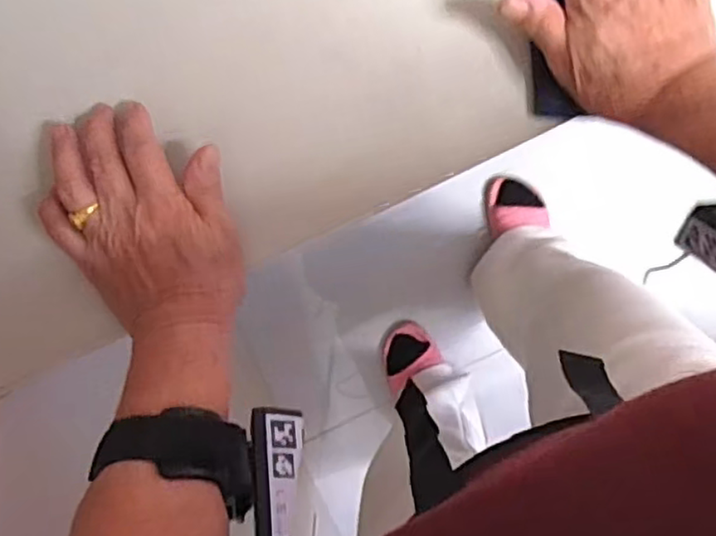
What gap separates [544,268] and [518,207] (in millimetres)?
279

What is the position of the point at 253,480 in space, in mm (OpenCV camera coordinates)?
(-54, 107, 346)

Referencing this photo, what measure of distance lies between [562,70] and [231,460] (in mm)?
278

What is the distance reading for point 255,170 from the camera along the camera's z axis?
1.363ft

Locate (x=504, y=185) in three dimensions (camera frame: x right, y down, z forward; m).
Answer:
(0.252, -0.146, 1.160)

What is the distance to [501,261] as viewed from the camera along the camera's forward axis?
1011 millimetres

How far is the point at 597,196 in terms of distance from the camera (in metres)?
1.132

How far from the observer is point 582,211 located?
3.767 ft

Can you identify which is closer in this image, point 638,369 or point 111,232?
point 111,232

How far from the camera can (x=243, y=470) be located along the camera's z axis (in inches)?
13.57

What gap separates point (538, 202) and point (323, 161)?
81.8cm

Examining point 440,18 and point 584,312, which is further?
point 584,312

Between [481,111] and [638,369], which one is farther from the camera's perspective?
[638,369]

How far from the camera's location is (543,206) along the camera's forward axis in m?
1.159

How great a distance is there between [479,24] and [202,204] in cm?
20.1

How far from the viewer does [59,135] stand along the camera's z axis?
377mm

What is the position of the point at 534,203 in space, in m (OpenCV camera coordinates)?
(0.301, -0.115, 1.151)

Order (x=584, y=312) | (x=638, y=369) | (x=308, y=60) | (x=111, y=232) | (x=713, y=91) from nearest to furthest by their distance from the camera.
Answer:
(x=713, y=91), (x=111, y=232), (x=308, y=60), (x=638, y=369), (x=584, y=312)

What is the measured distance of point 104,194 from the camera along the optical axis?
0.364 meters

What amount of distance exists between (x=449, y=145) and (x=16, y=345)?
33.3cm

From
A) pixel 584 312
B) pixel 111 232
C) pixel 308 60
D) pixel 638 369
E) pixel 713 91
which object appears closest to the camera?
pixel 713 91

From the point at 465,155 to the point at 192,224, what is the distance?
0.562ft

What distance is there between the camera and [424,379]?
109.1 cm
